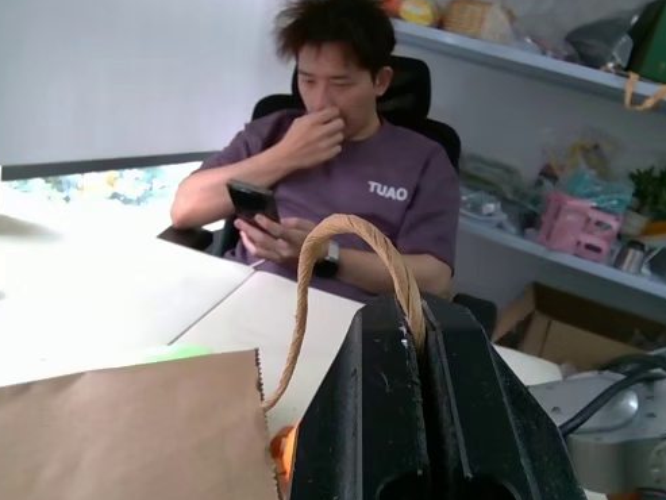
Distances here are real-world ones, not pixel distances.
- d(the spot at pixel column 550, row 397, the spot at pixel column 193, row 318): 353 mm.
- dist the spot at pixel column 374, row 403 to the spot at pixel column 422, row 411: 6 mm.
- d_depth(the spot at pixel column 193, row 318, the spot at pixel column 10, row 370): 147 mm.
